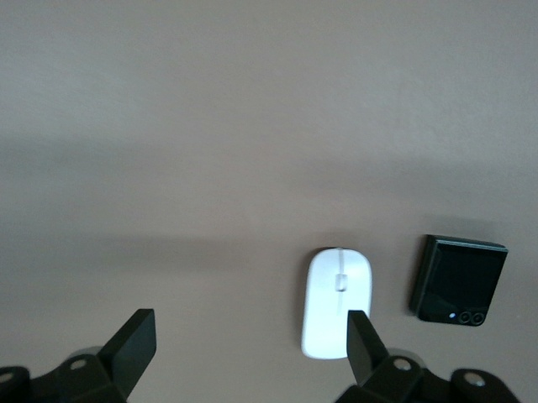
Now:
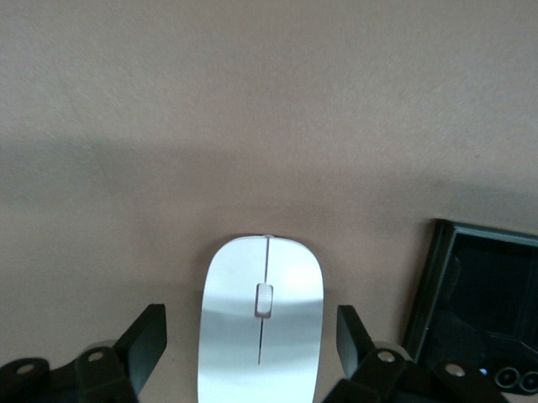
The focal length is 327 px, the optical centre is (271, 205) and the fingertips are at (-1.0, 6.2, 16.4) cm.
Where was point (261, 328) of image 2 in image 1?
[339, 297]
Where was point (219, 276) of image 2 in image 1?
[316, 270]
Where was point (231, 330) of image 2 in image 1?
[322, 299]
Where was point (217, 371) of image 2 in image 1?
[316, 320]
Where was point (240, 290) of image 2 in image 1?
[328, 277]
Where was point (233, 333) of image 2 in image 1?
[323, 299]
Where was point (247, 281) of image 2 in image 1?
[331, 272]
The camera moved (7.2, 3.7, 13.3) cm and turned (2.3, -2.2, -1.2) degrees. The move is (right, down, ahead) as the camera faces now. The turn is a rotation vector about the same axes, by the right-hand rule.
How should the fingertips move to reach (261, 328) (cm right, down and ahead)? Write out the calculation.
Match in image 1: (339, 297)
Lens distortion: small
With the camera's turn undone = (339, 297) rotated by (-2.3, 2.2, 1.2) degrees = (351, 314)
Disparity in x = 351 − 261 = 90 px
Pixels from centre = 351 − 271 = 80 px
Depth = (focal length × move right − pixels from centre × move ahead) / disparity = (327 × 7.2 − 80 × 13.3) / 90 = (2354.4 − 1064) / 90 = 1290.4 / 90 = 14.3 cm
Right of the camera = (x − centre x) × depth / focal length = (261 − 271) × 14.3 / 327 = -0.4 cm
Down from the camera = (y − centre y) × depth / focal length = (328 − 205) × 14.3 / 327 = 5.4 cm
Offset = (right, down, depth) − fingertips = (-0.4, 5.4, 14.3) − (-1.0, 6.2, 16.4) = (0.6, -0.8, -2.1) cm
Between the fingers? yes
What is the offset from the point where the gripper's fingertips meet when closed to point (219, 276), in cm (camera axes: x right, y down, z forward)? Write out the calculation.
Match in image 1: (316, 270)
Lens distortion: small
With the camera's turn undone = (316, 270) rotated by (-2.3, 2.2, 1.2) degrees = (328, 285)
Disparity in x = 328 − 219 = 109 px
Pixels from centre = 328 − 271 = 57 px
Depth = (focal length × move right − pixels from centre × move ahead) / disparity = (327 × 7.2 − 57 × 13.3) / 109 = (2354.4 − 758.1) / 109 = 1596.3 / 109 = 14.6 cm
Right of the camera = (x − centre x) × depth / focal length = (219 − 271) × 14.6 / 327 = -2.3 cm
Down from the camera = (y − centre y) × depth / focal length = (276 − 205) × 14.6 / 327 = 3.2 cm
Offset = (right, down, depth) − fingertips = (-2.3, 3.2, 14.6) − (-1.0, 6.2, 16.4) = (-1.3, -3.0, -1.8) cm
Between the fingers? no
